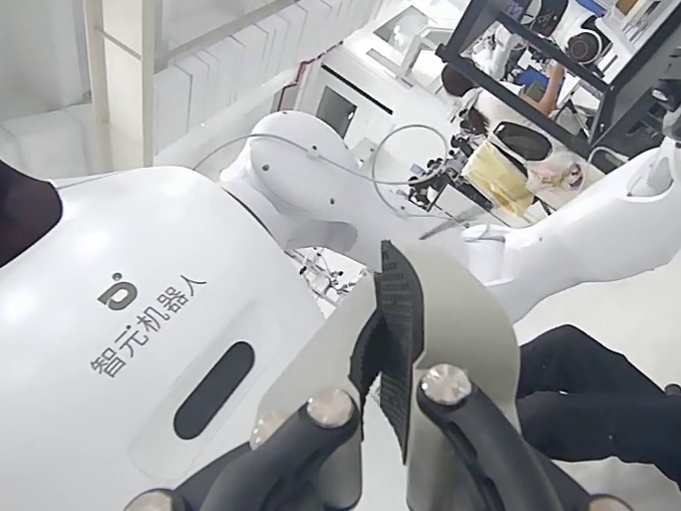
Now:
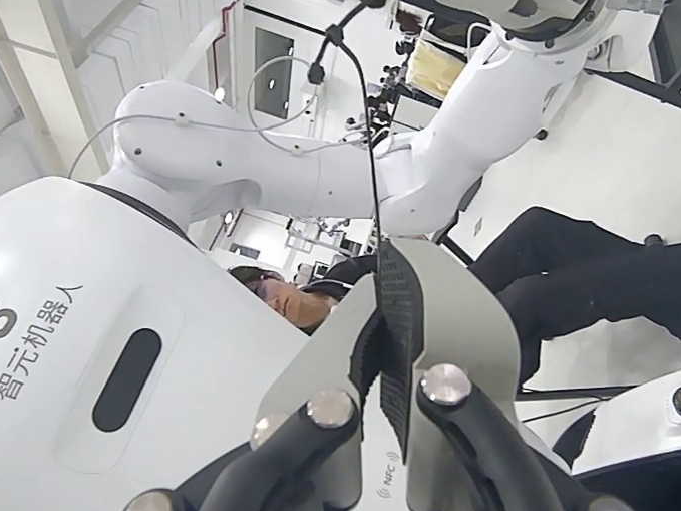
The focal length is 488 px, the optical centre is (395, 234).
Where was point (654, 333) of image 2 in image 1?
[660, 485]
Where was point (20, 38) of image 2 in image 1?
[113, 32]
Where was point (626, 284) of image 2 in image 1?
[646, 427]
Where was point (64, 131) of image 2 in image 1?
[122, 125]
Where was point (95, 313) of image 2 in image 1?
[210, 314]
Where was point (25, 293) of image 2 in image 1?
[151, 273]
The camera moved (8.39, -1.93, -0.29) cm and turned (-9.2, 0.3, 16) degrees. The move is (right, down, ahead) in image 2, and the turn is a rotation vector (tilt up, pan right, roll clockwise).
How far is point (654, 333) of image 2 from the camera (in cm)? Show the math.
Same point in image 1: (660, 485)
Lens distortion: too large to triangulate
Estimated depth ≈ 116.8 cm
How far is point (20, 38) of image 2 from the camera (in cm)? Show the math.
Same point in image 1: (113, 32)
Lens distortion: too large to triangulate
Estimated depth ≈ 255.1 cm
